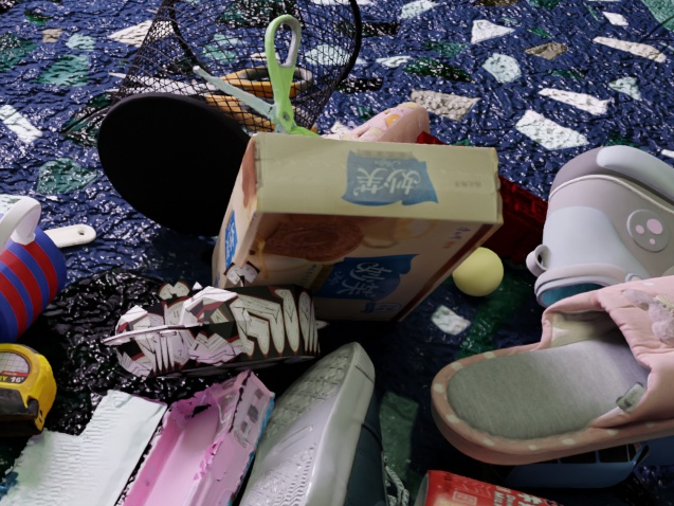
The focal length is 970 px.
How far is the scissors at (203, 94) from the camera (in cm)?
99.1
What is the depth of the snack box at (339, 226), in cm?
66.8
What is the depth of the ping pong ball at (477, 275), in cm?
79.0
